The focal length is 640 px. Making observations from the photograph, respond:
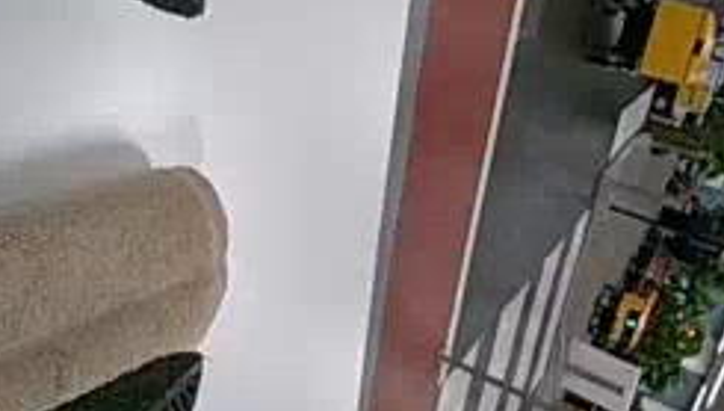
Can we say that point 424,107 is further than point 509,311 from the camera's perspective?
No

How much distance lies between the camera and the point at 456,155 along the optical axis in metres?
2.924

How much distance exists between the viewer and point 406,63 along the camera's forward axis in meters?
2.237

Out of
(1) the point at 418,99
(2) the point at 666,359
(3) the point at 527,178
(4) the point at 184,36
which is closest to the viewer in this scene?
(4) the point at 184,36

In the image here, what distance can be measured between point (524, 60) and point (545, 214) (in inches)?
77.87

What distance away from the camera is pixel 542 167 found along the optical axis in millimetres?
4355

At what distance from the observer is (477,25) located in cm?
264.1

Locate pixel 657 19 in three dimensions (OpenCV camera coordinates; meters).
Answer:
(2.072, -1.313, 4.203)

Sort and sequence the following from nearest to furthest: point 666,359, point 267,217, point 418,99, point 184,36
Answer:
point 184,36 → point 267,217 → point 418,99 → point 666,359

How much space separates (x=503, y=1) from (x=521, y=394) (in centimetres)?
207.1

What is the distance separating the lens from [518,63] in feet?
10.619

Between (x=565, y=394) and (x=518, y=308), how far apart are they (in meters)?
3.887

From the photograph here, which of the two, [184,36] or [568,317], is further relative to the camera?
[568,317]

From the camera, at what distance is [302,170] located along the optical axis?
1.546ft

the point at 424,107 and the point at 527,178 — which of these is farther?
the point at 527,178

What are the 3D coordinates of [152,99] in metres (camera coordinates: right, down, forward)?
(-0.107, -0.056, 0.351)

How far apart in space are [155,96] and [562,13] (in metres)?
3.670

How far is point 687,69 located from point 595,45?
0.686 metres

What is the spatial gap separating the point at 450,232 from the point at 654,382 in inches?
331.40

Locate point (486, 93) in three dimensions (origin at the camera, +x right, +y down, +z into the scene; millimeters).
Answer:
(589, -532, 2968)

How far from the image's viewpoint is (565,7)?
360.6cm

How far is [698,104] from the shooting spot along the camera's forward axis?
797.5 cm

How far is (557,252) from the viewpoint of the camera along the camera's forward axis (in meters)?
5.852
